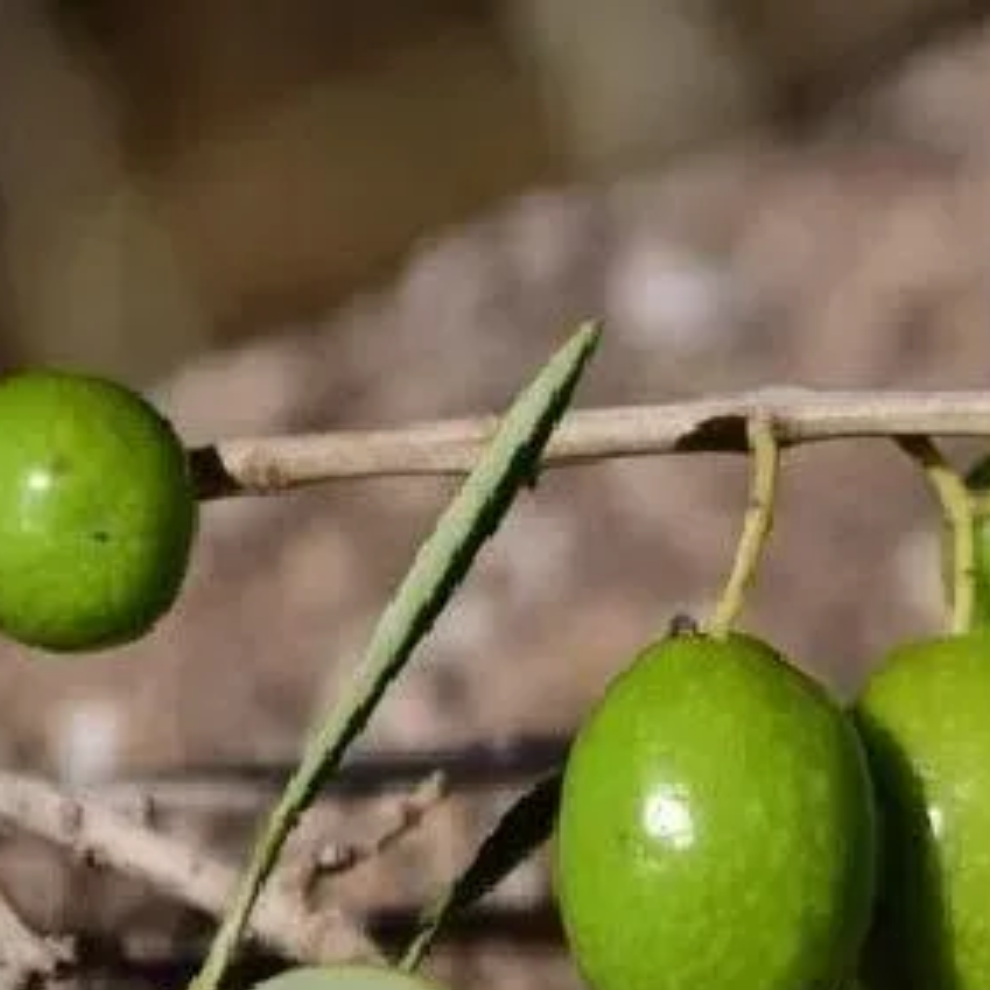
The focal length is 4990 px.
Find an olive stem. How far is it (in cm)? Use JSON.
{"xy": [750, 522], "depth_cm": 26.3}
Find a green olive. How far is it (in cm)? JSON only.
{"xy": [715, 848], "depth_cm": 25.0}
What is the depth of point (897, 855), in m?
0.263
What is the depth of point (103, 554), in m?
0.266
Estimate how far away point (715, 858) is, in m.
0.250
